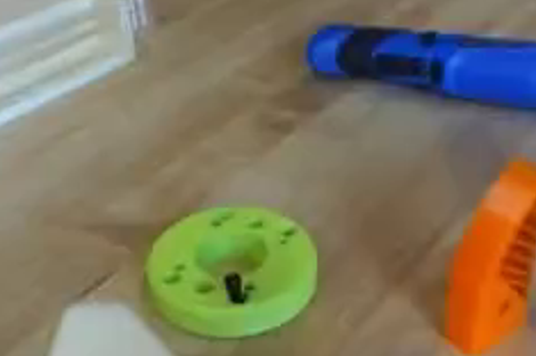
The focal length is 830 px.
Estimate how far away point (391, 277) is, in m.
0.443
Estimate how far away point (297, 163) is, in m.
0.537
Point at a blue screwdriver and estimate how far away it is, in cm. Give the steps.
Location: (486, 69)
Endpoints: (466, 98), (472, 37)
Apparent size = √((472 − 466)² + (98 − 37)²) = 61 px
Real size ≈ 4.1 cm
Depth = focal length × real size / apparent size = 830 × 4.1 / 61 = 55.8 cm
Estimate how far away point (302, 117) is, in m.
0.583
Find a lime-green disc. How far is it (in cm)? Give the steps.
Location: (231, 261)
Endpoints: (147, 272), (315, 272)
Apparent size = 315 − 147 = 168 px
Real size ≈ 8.7 cm
Depth = focal length × real size / apparent size = 830 × 8.7 / 168 = 43.0 cm
